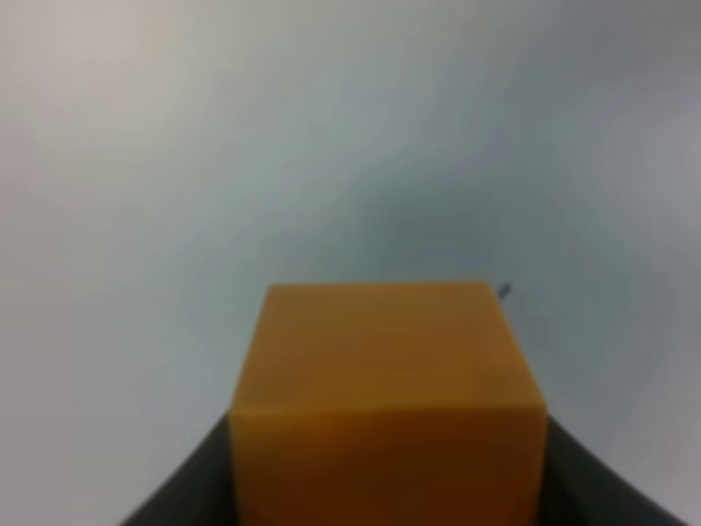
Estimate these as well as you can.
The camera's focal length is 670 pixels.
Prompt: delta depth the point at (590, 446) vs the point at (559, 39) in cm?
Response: 5.4 centimeters.

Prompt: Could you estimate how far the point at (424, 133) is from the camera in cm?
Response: Depth: 22.0 centimeters.

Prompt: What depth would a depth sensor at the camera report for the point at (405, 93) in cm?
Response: The camera is 21.5 centimeters from the point at (405, 93).

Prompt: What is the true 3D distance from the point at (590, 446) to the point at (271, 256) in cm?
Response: It's about 15.0 centimeters.

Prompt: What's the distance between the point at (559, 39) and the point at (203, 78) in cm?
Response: It's about 11.3 centimeters.

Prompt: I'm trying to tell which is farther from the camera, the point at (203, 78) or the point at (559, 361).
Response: The more distant is the point at (559, 361).

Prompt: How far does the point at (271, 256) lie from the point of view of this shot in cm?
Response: About 22.8 centimeters.

